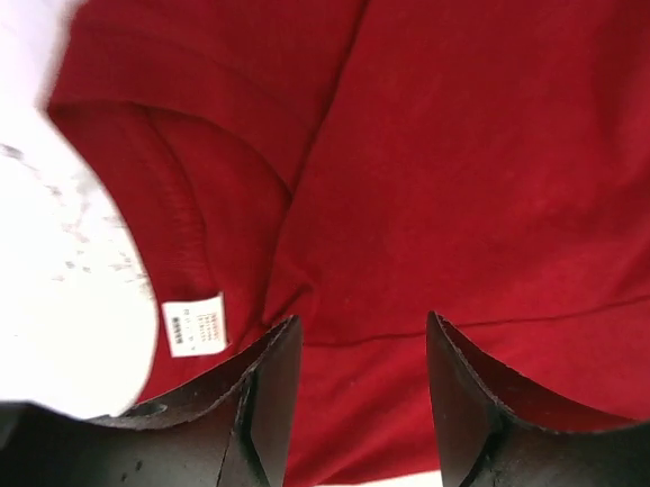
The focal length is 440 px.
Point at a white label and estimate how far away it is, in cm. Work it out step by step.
Position in the image: (193, 323)
Edge pixels: (167, 331), (224, 323)
Size in the image = √((224 − 167)² + (331 − 323)²) = 58 px
Actual size ≈ 2.2 cm
Distance from the camera = focal length × actual size / size in the image = 440 × 2.2 / 58 = 16.7 cm
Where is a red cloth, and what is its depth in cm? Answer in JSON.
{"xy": [351, 165], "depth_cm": 15.5}
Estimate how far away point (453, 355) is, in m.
0.104
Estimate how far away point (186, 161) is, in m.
0.145
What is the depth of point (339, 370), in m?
0.201
